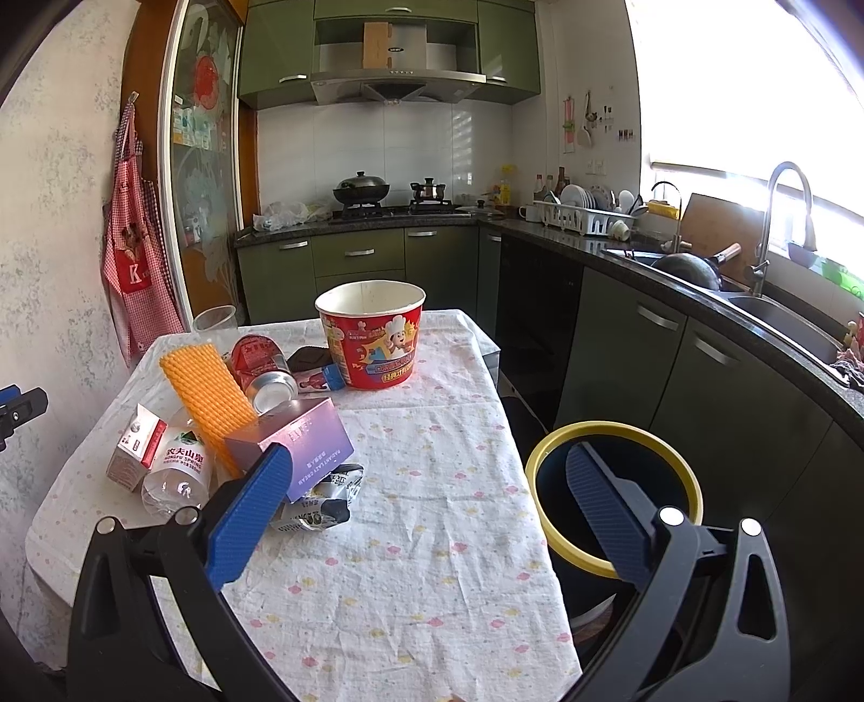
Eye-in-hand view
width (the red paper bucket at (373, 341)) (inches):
4.3
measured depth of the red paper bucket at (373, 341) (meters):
0.365
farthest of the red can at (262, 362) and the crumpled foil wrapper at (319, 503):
red can
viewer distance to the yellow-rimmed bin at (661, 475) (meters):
0.338
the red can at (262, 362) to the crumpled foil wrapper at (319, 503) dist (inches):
7.9
